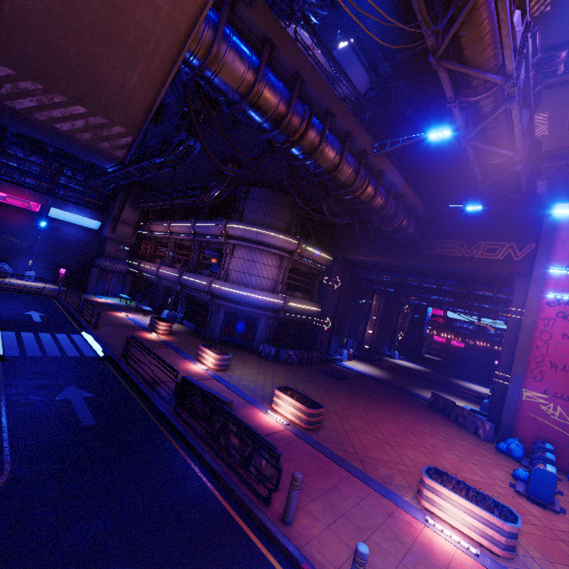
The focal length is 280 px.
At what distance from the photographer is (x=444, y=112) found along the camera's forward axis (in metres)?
19.2

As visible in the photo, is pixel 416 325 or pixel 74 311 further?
pixel 416 325

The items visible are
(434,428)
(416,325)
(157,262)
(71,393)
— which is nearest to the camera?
(71,393)

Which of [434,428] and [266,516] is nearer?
[266,516]

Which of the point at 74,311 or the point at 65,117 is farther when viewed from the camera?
the point at 74,311

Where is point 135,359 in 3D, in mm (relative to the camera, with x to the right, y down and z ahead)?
(-7344, 3705, 14031)

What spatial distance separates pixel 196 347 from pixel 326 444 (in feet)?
38.4

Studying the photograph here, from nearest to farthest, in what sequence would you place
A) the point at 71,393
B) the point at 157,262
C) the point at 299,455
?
the point at 299,455 → the point at 71,393 → the point at 157,262

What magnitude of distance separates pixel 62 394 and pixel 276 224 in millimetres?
16386

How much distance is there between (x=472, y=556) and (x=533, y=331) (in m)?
11.9

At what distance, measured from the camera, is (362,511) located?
23.6 feet

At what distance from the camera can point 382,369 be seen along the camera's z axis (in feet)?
90.0

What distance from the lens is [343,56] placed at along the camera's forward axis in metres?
33.2

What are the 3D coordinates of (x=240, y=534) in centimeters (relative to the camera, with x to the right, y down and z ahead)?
(-92, 521, 592)

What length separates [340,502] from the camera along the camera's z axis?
7.33m

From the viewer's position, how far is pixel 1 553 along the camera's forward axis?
14.9 ft

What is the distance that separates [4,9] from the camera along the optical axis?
16.7 ft

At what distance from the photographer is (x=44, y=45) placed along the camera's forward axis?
5.62m

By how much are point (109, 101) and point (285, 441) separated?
10935mm

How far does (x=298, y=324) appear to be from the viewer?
25266mm

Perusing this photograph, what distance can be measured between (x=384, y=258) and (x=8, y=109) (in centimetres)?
2102

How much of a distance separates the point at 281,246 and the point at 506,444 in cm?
1687

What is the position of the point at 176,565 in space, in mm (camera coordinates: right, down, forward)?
(-1897, 4941, 4996)
